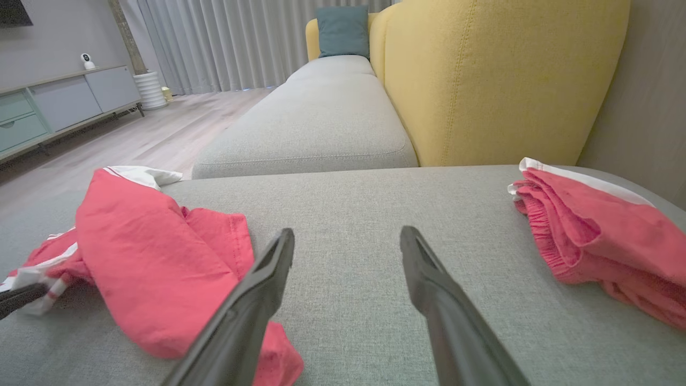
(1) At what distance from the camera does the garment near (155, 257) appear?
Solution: 22 cm
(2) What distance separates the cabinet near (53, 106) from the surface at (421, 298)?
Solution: 288 cm
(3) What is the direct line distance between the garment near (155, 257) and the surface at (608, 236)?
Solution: 34 cm
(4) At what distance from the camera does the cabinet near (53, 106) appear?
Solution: 182 cm
